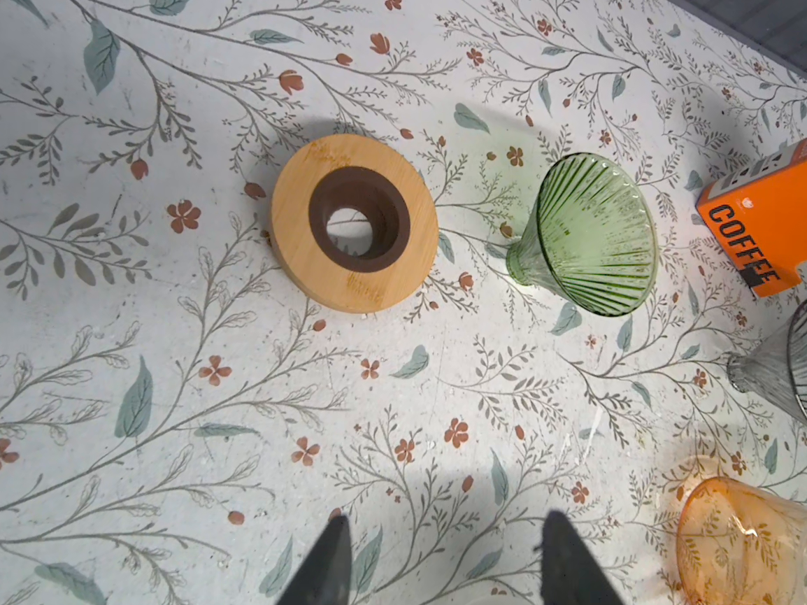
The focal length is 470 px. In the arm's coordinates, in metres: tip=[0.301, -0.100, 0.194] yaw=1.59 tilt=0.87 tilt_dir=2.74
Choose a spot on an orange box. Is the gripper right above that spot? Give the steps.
Orange box: pixel (773, 211)
Spot straight below the gripper: (289, 476)
Error right in the picture: about 0.386 m
Error up in the picture: about 0.193 m
Picture right, in the arm's axes = (cos(yaw), sin(yaw)) = (cos(1.59), sin(1.59)) = (-0.019, 1.000)
Picture up, in the arm's axes = (-sin(yaw), cos(yaw)) = (-1.000, -0.019)
Move = error right * picture right + error up * picture up = 0.386 * (-0.019, 1.000) + 0.193 * (-1.000, -0.019) = (-0.200, 0.382) m
Goal = tip + move = (0.301, -0.100) + (-0.200, 0.382) = (0.101, 0.282) m
Length of the move = sqrt((-0.200)^2 + 0.382^2) = 0.431 m
Lined up (within 0.02 m)? 0.431 >= 0.02, so no
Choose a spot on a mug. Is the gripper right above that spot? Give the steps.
Mug: pixel (768, 558)
Spot straight below the gripper: (289, 476)
Error right in the picture: about 0.321 m
Error up in the picture: about -0.059 m
Picture right, in the arm's axes = (cos(yaw), sin(yaw)) = (cos(1.59), sin(1.59)) = (-0.019, 1.000)
Picture up, in the arm's axes = (-sin(yaw), cos(yaw)) = (-1.000, -0.019)
Move = error right * picture right + error up * picture up = 0.321 * (-0.019, 1.000) + (-0.059) * (-1.000, -0.019) = (0.053, 0.322) m
Goal = tip + move = (0.301, -0.100) + (0.053, 0.322) = (0.354, 0.222) m
Length of the move = sqrt(0.053^2 + 0.322^2) = 0.326 m
Lined up (within 0.02 m)? 0.326 >= 0.02, so no
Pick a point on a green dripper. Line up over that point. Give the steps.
Green dripper: pixel (582, 252)
Spot straight below the gripper: (289, 476)
Error right in the picture: about 0.180 m
Error up in the picture: about 0.133 m
Picture right, in the arm's axes = (cos(yaw), sin(yaw)) = (cos(1.59), sin(1.59)) = (-0.019, 1.000)
Picture up, in the arm's axes = (-sin(yaw), cos(yaw)) = (-1.000, -0.019)
Move = error right * picture right + error up * picture up = 0.180 * (-0.019, 1.000) + 0.133 * (-1.000, -0.019) = (-0.136, 0.177) m
Goal = tip + move = (0.301, -0.100) + (-0.136, 0.177) = (0.165, 0.077) m
Length of the move = sqrt((-0.136)^2 + 0.177^2) = 0.223 m
Lined up already (within 0.02 m)? 0.223 >= 0.02, so no
